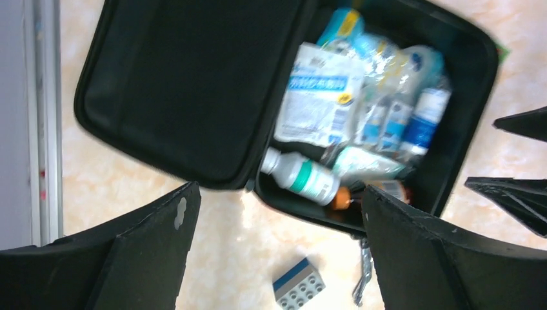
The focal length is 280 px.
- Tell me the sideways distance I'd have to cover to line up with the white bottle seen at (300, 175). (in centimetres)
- 2.6 cm to the right.
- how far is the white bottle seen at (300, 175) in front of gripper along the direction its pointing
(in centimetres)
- About 11.1 cm.
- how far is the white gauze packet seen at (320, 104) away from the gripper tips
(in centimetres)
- About 21.2 cm.
